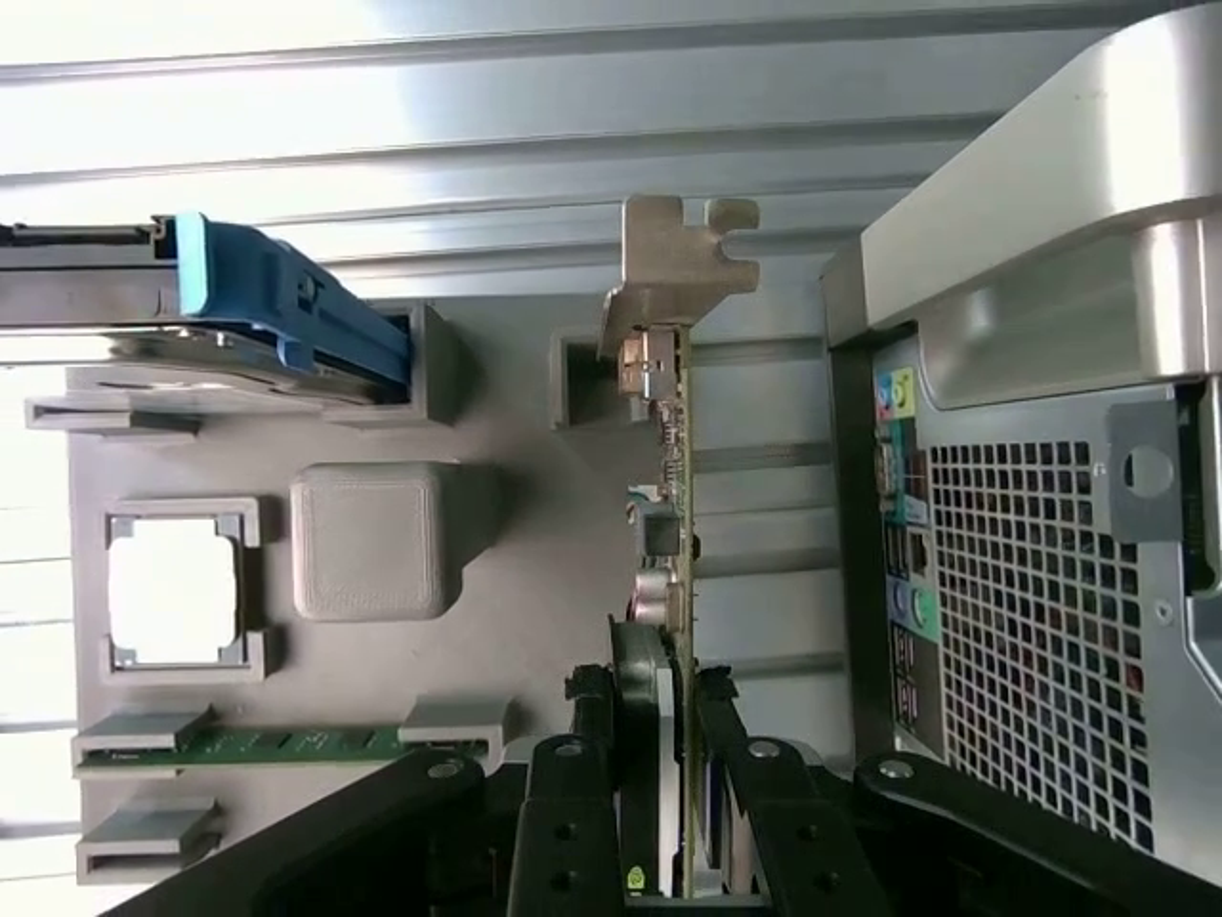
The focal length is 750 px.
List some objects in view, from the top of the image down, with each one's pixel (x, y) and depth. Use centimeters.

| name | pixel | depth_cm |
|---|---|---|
| silver computer case | [1026, 350] | 17.6 |
| gray rounded square block | [386, 541] | 13.6 |
| green RAM module | [216, 746] | 26.0 |

